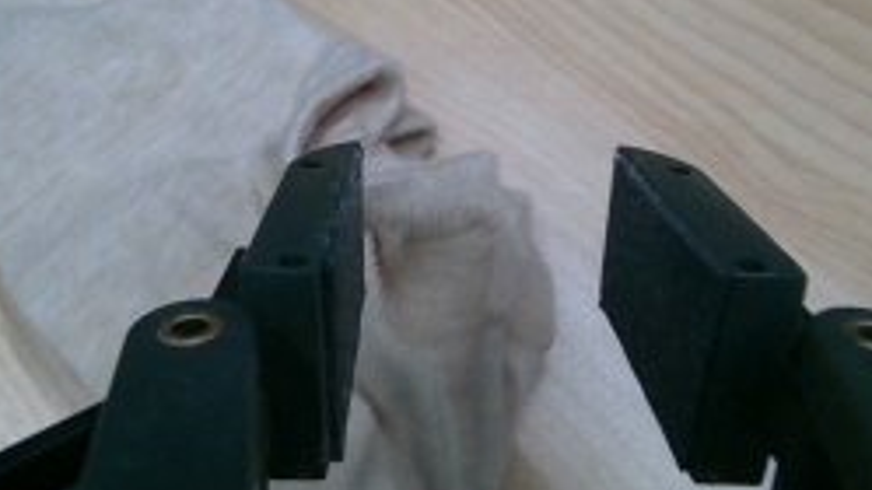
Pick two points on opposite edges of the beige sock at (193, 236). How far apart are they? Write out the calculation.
Real size ≈ 7.7 cm
Edges: (71, 363), (370, 53)
Apparent size = sqrt((370 - 71)^2 + (363 - 53)^2) = 431 px
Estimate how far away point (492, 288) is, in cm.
11.4
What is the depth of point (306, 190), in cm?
8.7
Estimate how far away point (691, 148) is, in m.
0.17
